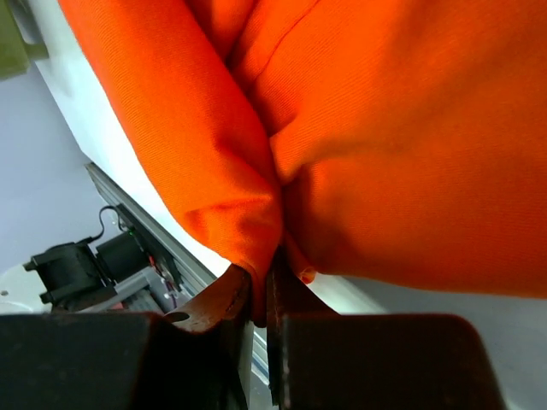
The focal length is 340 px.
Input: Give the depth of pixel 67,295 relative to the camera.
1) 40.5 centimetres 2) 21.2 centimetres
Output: 1
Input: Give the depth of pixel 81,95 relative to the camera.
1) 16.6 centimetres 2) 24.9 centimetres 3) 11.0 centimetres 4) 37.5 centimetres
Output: 4
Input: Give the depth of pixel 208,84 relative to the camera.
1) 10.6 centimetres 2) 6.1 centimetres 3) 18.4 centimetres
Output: 1
